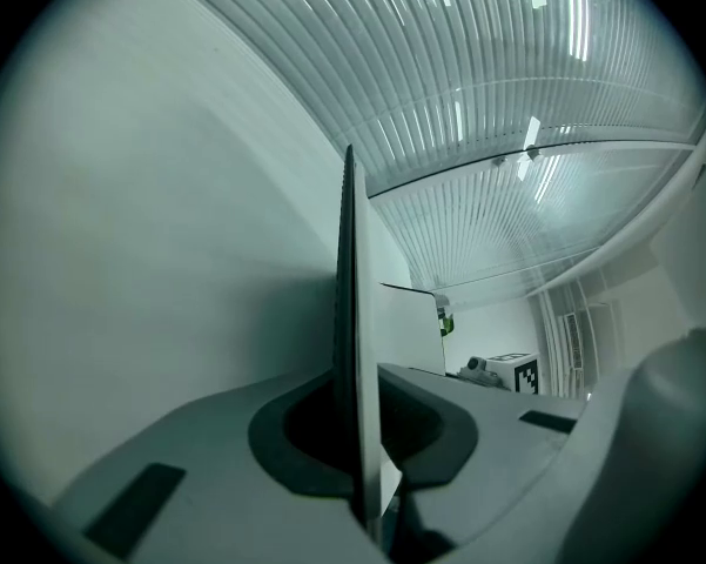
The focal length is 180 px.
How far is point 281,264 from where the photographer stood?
146 millimetres

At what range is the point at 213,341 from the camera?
0.087m

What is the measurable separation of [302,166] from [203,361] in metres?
0.219

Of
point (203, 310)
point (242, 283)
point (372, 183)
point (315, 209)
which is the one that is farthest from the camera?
point (372, 183)

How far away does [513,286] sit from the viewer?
5.827 ft

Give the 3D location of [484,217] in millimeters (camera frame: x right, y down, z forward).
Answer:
(494, -241, 551)

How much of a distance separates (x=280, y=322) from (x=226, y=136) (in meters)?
0.160

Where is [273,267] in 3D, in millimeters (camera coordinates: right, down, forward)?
(-65, -12, 137)

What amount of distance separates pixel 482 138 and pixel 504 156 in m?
0.074

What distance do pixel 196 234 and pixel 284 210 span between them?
87mm

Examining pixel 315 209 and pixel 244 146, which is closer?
pixel 244 146

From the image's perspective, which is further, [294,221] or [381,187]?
[381,187]

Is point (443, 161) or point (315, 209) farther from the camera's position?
point (443, 161)

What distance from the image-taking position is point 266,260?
132 mm

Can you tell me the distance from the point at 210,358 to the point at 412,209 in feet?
1.866

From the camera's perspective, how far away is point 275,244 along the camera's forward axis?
0.142m

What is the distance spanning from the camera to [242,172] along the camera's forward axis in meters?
0.117

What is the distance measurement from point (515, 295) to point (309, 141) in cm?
366.9

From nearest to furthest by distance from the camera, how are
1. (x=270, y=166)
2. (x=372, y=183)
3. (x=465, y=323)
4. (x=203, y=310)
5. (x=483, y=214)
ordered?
(x=203, y=310)
(x=270, y=166)
(x=372, y=183)
(x=483, y=214)
(x=465, y=323)

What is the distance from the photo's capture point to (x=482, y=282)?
4.758 feet

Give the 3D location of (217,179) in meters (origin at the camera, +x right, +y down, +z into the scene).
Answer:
(-0.097, -0.073, 0.098)

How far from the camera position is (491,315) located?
282.0cm

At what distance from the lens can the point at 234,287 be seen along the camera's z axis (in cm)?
10.6
